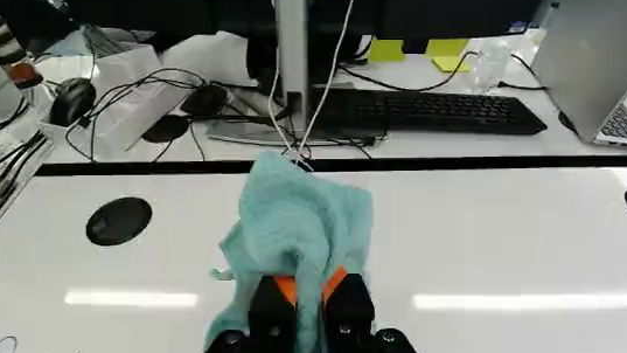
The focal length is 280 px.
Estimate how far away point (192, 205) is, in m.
0.428
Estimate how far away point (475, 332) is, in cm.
31.4
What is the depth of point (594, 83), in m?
0.483
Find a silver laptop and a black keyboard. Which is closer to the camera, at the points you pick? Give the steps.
Silver laptop: pixel (608, 32), depth ≈ 45.4 cm
Black keyboard: pixel (352, 109), depth ≈ 52.4 cm
Compare the depths: 45.4 < 52.4
Answer: silver laptop
